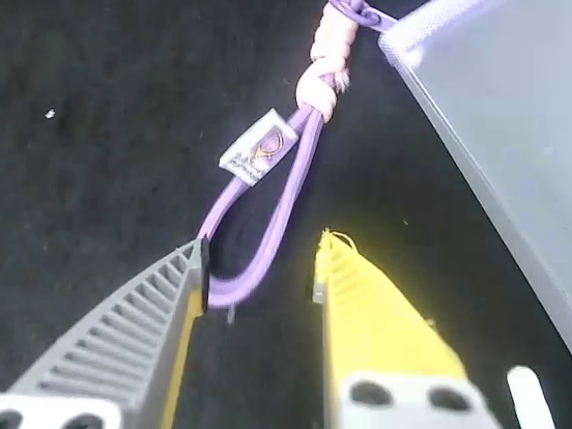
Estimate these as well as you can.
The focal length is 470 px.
Question: Determine whether the small white tag near (268, 139) is wider than 0.85 centimeters.
(A) No
(B) Yes
Answer: (B)

Question: For this image, determine the depth of the small white tag near (268, 139).
(A) 12.4 centimeters
(B) 19.7 centimeters
Answer: (B)

Question: Length of the small white tag near (268, 139) (longest side)?
(A) 1.6 centimeters
(B) 3.1 centimeters
Answer: (B)

